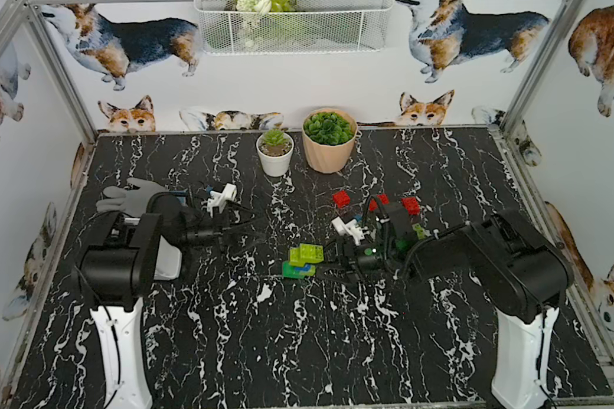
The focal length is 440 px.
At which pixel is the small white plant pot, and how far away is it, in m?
(276, 149), 1.099 m
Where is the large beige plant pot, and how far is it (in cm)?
(329, 135), 107.1 cm
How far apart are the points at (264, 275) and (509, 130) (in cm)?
83.0
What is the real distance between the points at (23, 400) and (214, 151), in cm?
68.1
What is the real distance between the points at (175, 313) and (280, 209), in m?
0.339
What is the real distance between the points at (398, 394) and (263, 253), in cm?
39.0
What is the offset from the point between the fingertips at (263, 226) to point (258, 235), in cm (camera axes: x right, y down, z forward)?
-1.2, 2.3, 4.1
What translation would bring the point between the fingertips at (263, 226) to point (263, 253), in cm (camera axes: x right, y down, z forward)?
-0.5, 7.2, 9.0
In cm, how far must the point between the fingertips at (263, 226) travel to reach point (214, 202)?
11.8
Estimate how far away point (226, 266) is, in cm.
97.7
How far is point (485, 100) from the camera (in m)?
1.227
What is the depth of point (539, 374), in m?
0.619
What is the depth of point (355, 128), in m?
1.093
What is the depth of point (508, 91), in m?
1.204
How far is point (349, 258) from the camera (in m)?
0.866
